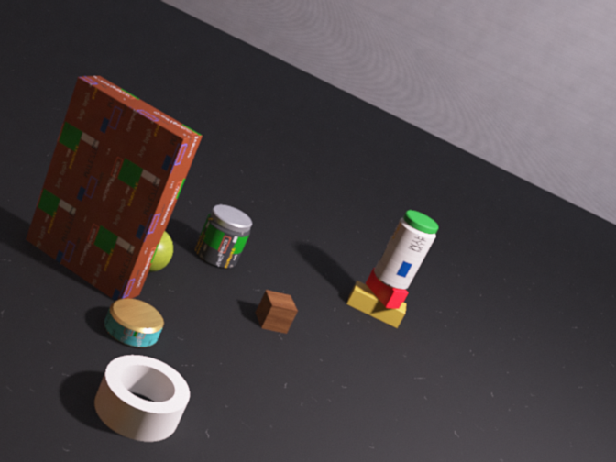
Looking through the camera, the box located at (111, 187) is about 1.24 metres away.
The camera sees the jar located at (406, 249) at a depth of 1.57 metres.
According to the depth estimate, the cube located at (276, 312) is 1.40 metres from the camera.
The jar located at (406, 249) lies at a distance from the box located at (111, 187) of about 0.60 metres.
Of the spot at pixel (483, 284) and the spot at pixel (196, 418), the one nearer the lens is the spot at pixel (196, 418).
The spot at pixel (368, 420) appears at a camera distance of 1.29 metres.
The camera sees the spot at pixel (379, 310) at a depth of 1.63 metres.
